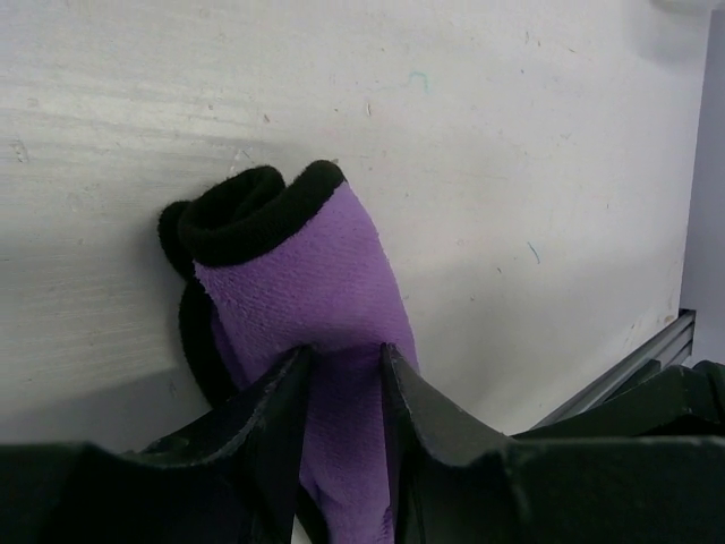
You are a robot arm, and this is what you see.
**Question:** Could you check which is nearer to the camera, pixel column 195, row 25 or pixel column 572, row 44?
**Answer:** Should be pixel column 195, row 25.

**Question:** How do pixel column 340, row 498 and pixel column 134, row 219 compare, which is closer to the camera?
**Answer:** The nearer one is pixel column 134, row 219.

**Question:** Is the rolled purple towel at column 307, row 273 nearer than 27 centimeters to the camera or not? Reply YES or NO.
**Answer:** YES

